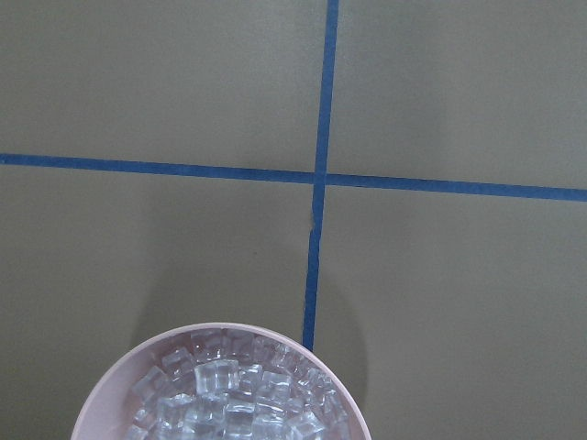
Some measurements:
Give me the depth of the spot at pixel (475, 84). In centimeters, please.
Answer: It's roughly 36.6 centimeters from the lens.
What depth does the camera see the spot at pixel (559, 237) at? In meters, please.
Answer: The camera is 0.357 meters from the spot at pixel (559, 237).
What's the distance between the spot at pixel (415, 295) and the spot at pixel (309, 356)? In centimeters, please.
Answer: Estimated: 13.4 centimeters.
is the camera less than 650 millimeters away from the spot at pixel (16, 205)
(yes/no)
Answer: Yes
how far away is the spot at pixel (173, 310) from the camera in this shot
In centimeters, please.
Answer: I'd say 37.2 centimeters.
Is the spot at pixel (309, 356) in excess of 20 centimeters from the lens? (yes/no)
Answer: Yes
